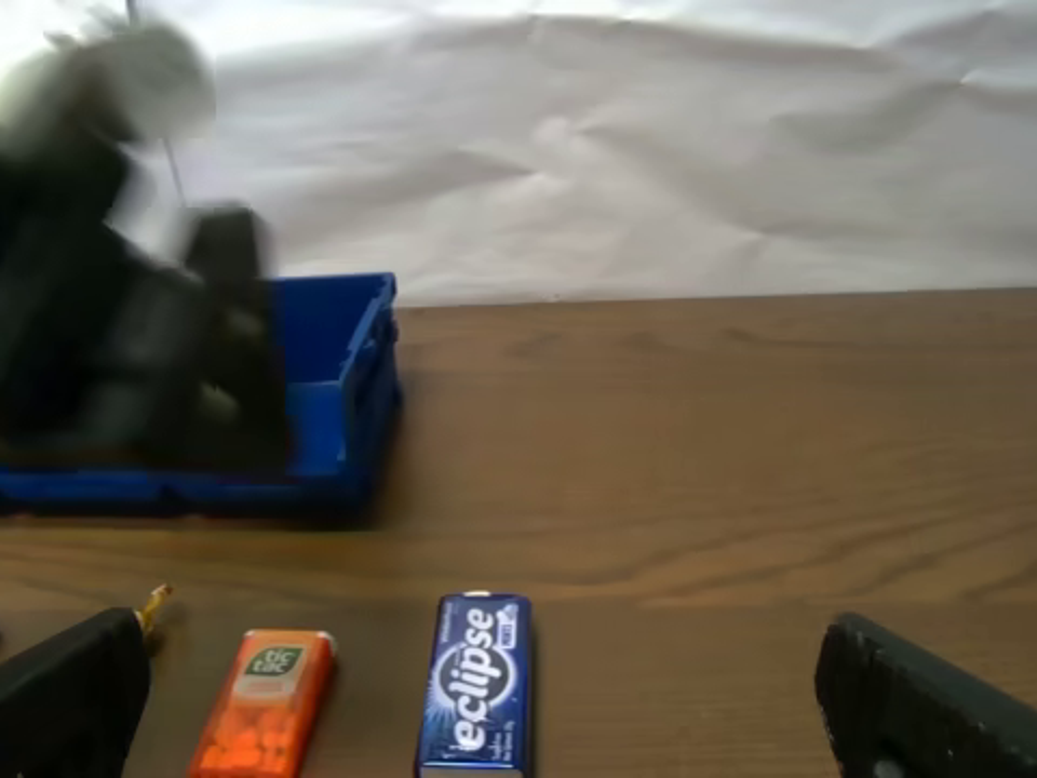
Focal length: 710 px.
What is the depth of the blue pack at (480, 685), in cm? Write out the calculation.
True span ≈ 3.7 cm
Edges: (428, 685), (530, 685)
Apparent span = 530 − 428 = 102 px
Distance from the camera = focal length × true span ÷ apparent span = 710 × 3.7 ÷ 102 = 25.8 cm
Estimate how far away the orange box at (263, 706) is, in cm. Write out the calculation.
True span ≈ 3.8 cm
Edges: (221, 692), (313, 724)
Apparent span = √((313 − 221)² + (724 − 692)²) = 97 px
Distance from the camera = focal length × true span ÷ apparent span = 710 × 3.8 ÷ 97 = 27.8 cm
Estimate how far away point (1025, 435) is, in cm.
41.3
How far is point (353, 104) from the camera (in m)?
0.530
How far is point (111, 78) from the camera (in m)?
0.177
